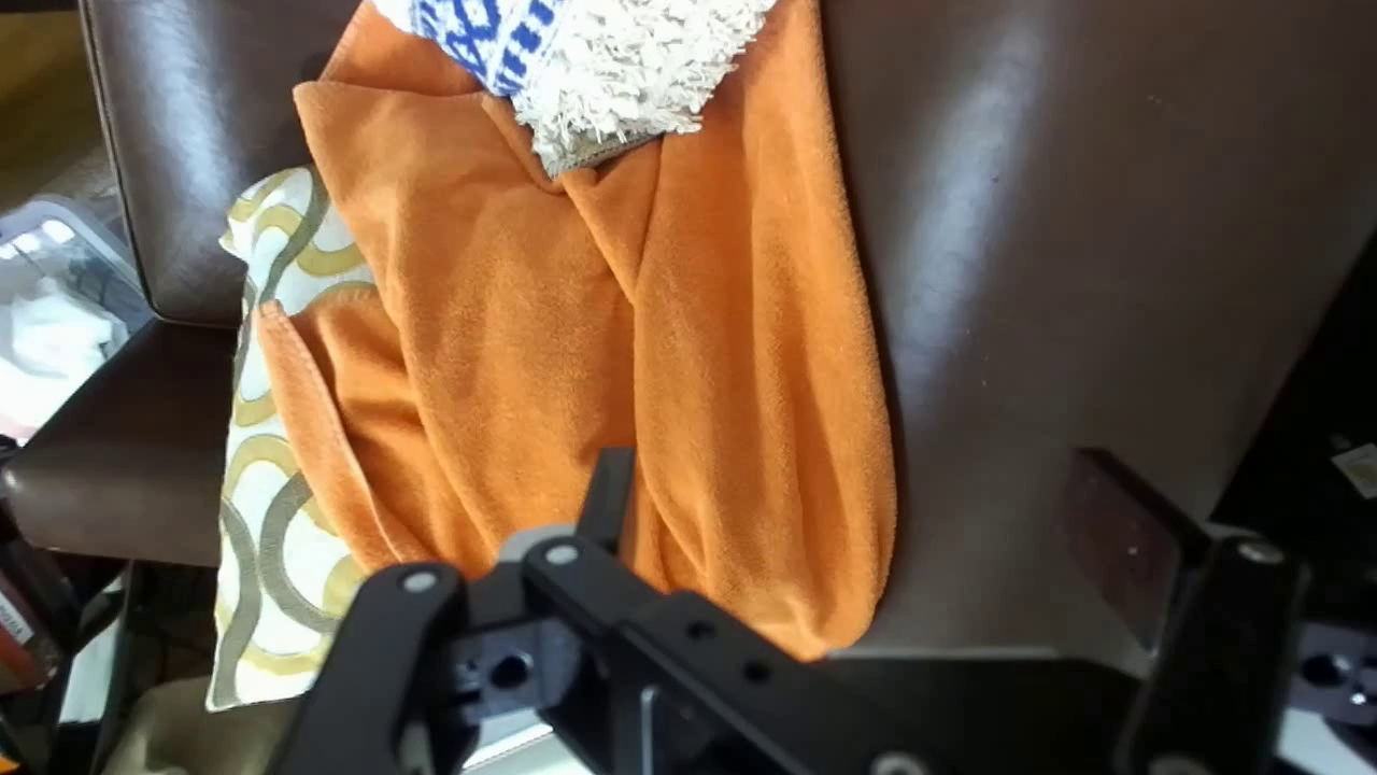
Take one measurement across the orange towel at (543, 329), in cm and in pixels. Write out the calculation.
Real size ≈ 41.6 cm
Endpoints: (259, 332), (870, 327)
Size in pixels = √((870 − 259)² + (332 − 327)²) = 611 px
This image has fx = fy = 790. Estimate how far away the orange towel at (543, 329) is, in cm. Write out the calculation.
Depth = focal length × real size ÷ size in pixels = 790 × 41.6 ÷ 611 = 53.8 cm
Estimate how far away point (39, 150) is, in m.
1.18
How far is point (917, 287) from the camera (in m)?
0.46
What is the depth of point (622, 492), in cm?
13.7
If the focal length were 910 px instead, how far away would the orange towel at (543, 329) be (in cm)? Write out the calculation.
Depth = focal length × real size ÷ size in pixels = 910 × 41.6 ÷ 611 = 62.0 cm
